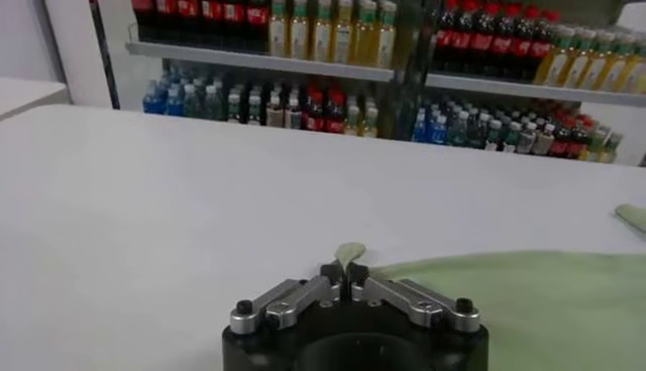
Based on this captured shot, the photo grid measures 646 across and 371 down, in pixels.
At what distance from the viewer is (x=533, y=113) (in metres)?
1.367

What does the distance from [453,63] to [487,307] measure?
1137mm

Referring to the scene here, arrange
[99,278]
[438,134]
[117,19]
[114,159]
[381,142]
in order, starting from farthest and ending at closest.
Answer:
1. [438,134]
2. [117,19]
3. [381,142]
4. [114,159]
5. [99,278]

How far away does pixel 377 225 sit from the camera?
0.887ft

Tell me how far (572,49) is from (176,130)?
1.356 m

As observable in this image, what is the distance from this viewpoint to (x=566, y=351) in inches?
7.50

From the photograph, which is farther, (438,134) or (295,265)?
(438,134)

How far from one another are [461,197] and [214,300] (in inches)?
9.69

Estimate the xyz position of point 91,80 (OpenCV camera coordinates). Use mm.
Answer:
(-1279, -592, 1785)

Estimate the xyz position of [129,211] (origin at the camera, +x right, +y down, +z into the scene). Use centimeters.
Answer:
(-14.7, 1.7, 24.6)

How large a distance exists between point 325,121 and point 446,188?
940 mm

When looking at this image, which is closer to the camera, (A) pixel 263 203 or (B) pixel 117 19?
(A) pixel 263 203

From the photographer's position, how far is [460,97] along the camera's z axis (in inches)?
55.47

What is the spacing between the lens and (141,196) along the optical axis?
0.263 metres

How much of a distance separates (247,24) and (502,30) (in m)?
0.849

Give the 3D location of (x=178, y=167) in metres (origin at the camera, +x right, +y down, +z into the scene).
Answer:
(-0.138, -0.020, 0.307)

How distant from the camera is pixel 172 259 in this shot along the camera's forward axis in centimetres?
21.2

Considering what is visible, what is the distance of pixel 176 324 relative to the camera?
174 millimetres

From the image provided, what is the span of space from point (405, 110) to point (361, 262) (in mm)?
956

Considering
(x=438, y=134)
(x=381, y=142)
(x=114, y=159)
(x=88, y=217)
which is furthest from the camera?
(x=438, y=134)

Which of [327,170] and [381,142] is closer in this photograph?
[327,170]

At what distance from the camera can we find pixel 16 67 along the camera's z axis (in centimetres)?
166.8

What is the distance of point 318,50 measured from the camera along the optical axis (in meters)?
1.111
